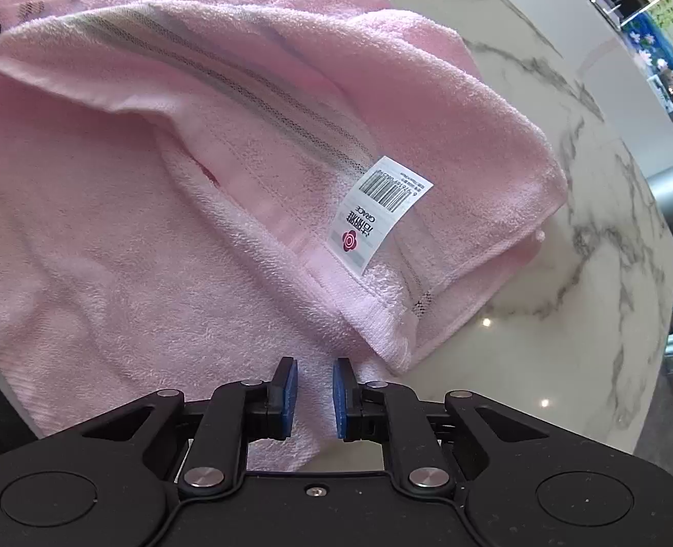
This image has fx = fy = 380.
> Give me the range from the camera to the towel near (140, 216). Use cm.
I'd say 11.5 cm.
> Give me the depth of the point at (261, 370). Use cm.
Estimated at 11.8 cm.
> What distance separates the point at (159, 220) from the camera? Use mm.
Roughly 117 mm.
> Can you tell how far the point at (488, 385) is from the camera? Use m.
0.164 m, roughly.
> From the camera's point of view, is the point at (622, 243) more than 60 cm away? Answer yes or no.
no
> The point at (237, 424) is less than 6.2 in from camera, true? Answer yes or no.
yes
